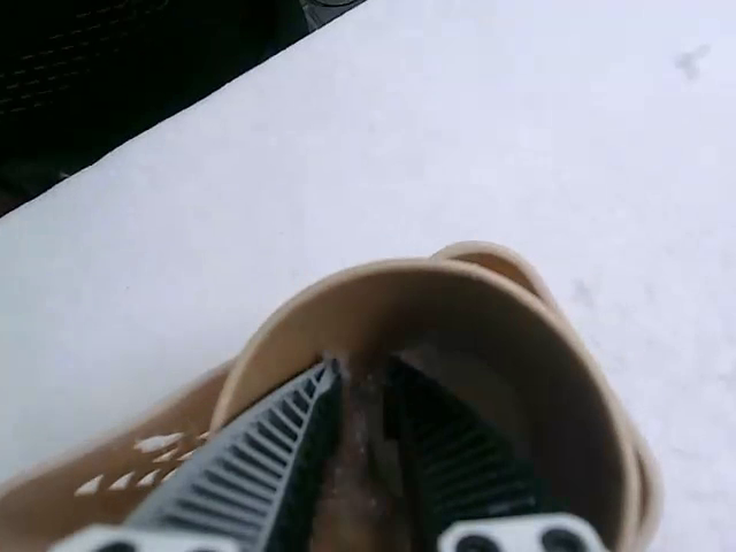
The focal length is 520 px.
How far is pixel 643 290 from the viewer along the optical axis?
26.6cm

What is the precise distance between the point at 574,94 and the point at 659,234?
0.09 metres

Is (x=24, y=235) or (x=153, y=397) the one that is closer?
(x=153, y=397)

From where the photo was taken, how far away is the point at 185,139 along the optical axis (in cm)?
31.9

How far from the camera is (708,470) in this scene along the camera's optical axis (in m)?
0.24

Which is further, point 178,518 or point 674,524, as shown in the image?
point 674,524

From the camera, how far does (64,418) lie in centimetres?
28.1

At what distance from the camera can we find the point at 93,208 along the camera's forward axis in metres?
0.31

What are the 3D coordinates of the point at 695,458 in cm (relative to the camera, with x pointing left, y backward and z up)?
(-15.3, -24.4, -8.6)

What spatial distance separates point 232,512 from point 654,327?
24.3cm

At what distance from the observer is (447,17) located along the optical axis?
320mm

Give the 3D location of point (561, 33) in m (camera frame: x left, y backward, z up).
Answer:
(-0.114, -0.308, 0.143)

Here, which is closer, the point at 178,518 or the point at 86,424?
the point at 178,518

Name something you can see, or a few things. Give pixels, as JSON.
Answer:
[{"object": "brown paper cup", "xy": [522, 346]}]

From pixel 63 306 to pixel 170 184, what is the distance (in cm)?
9.2

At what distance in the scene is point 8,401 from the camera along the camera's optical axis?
0.29 meters

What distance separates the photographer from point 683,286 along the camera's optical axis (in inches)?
10.40

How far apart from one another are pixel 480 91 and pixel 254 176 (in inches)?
5.56
